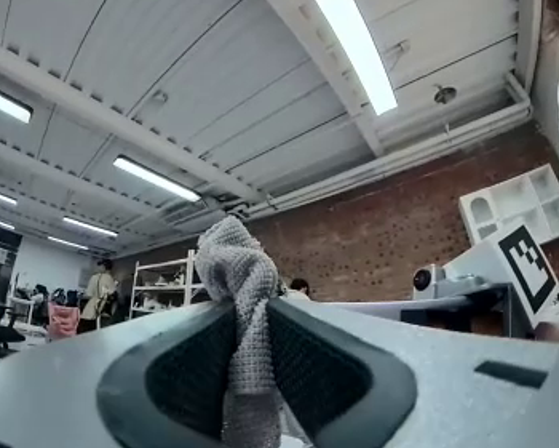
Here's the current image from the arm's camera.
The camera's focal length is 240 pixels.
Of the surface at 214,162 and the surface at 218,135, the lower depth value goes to the surface at 218,135.
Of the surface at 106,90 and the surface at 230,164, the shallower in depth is the surface at 106,90.
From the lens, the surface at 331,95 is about 215 cm away.
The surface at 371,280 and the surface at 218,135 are 248 cm apart.
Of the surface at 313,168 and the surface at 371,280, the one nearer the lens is the surface at 371,280.
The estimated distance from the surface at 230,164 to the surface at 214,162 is 22 cm.
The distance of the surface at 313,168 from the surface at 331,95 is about 133 cm.
